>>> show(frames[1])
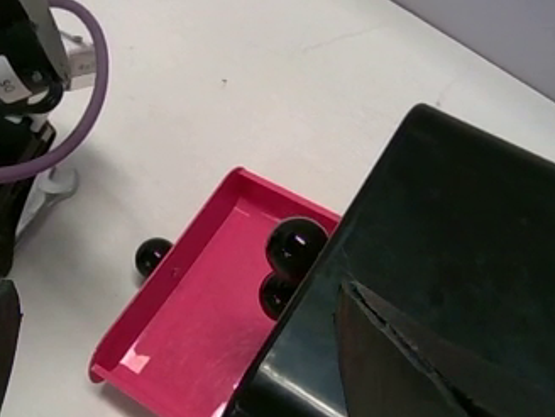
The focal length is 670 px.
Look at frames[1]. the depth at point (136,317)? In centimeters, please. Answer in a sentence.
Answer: The range from the camera to point (136,317) is 41.6 cm.
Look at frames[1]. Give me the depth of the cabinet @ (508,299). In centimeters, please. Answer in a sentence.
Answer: The cabinet @ (508,299) has a depth from the camera of 27.4 cm.
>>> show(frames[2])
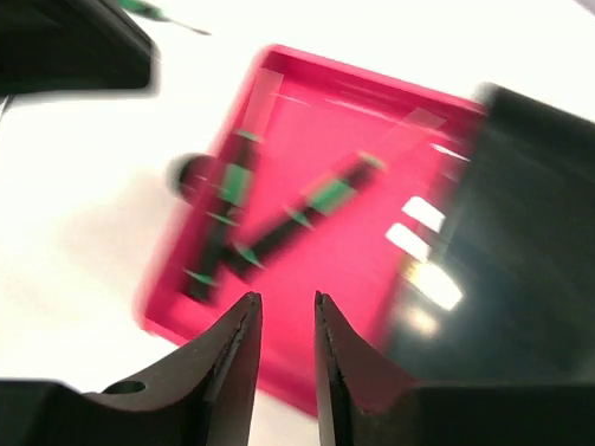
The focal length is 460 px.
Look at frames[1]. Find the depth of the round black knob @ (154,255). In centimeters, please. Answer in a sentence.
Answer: The camera is separated from the round black knob @ (154,255) by 43.7 cm.
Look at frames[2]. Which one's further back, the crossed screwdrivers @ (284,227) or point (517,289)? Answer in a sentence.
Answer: Between the crossed screwdrivers @ (284,227) and point (517,289), the greater distance from the camera belongs to the crossed screwdrivers @ (284,227).
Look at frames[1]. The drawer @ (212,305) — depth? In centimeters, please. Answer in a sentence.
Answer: From the look of it, the drawer @ (212,305) is 44.3 cm from the camera.
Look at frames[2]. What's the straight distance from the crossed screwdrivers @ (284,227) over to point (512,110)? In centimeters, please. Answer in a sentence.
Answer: Taking depth into account, the crossed screwdrivers @ (284,227) and point (512,110) are 12.7 cm apart.
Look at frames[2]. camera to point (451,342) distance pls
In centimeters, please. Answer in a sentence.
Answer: The picture puts point (451,342) at a depth of 18.6 cm.
